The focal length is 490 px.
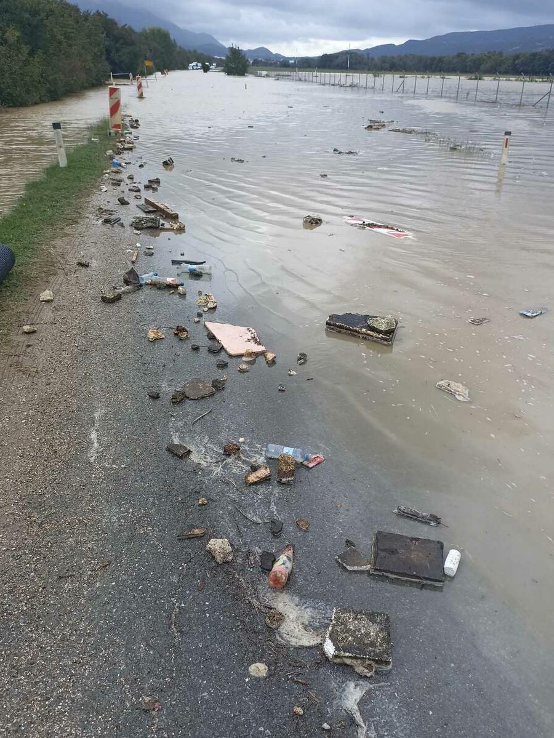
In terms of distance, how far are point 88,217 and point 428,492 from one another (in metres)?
8.01

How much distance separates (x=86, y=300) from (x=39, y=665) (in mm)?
4376

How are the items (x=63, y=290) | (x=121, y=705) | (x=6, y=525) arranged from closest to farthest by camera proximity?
1. (x=121, y=705)
2. (x=6, y=525)
3. (x=63, y=290)

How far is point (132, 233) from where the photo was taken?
828cm

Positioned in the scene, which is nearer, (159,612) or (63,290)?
(159,612)

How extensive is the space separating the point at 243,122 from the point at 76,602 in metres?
26.0

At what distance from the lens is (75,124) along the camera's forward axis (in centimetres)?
2166

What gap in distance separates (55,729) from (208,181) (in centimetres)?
1204

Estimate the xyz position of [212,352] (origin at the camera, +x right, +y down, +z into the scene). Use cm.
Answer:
(-64, -16, 485)

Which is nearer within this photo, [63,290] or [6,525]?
[6,525]

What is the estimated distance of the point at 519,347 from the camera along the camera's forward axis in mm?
4978

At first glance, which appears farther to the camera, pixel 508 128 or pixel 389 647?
pixel 508 128

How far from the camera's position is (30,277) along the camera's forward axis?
20.7 feet

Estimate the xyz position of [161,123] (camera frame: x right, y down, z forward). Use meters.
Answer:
(-5.49, -11.71, 23.22)

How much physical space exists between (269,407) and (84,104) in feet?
117

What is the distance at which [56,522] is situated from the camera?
2972 millimetres

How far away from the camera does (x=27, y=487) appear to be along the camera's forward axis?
3204mm

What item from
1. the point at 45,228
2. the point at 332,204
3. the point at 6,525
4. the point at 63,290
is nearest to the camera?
the point at 6,525

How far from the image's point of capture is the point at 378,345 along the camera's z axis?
16.6 ft

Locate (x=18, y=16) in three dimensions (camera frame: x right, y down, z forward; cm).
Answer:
(-1679, -2289, 3154)

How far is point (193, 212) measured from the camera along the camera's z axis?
9.71 meters

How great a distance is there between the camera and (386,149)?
17403mm

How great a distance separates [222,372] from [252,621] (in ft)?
7.98
